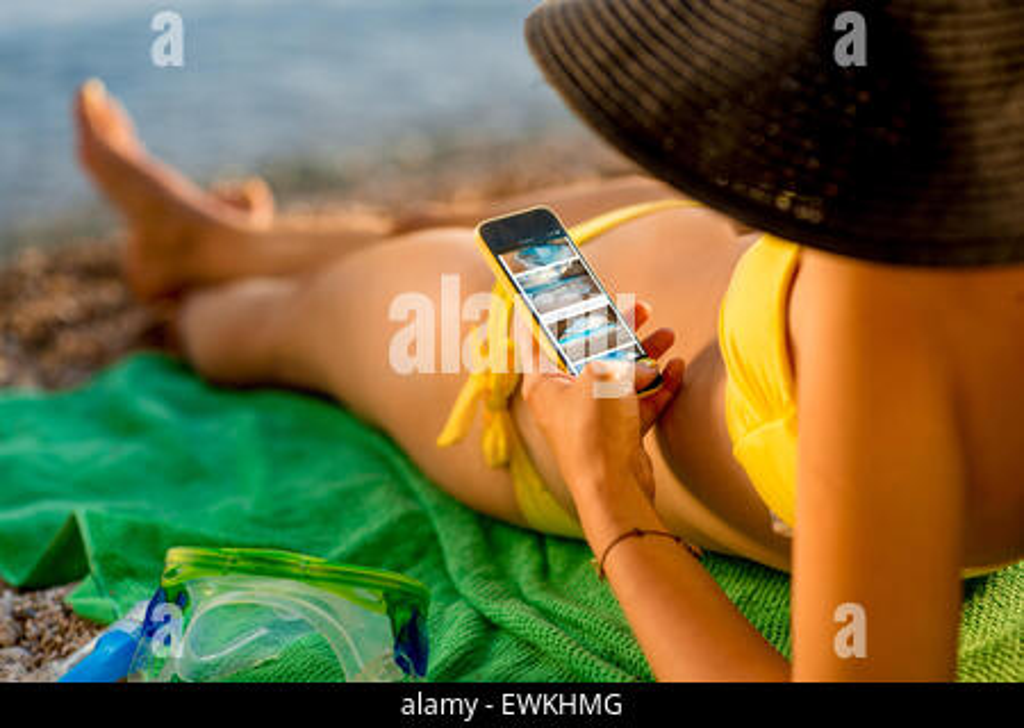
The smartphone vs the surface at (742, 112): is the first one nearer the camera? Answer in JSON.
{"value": false}
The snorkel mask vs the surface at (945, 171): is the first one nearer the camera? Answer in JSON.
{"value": false}
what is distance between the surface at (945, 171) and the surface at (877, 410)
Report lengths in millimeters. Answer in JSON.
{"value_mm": 105}
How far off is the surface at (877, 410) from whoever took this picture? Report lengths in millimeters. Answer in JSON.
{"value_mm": 696}
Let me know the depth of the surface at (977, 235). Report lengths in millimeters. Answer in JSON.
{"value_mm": 645}
